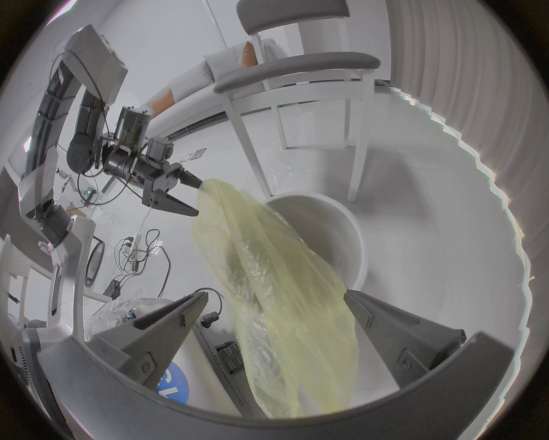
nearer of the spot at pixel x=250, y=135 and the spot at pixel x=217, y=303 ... the spot at pixel x=217, y=303
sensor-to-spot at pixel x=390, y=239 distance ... 39.7 centimetres
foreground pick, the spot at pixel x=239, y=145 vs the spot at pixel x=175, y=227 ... the spot at pixel x=175, y=227
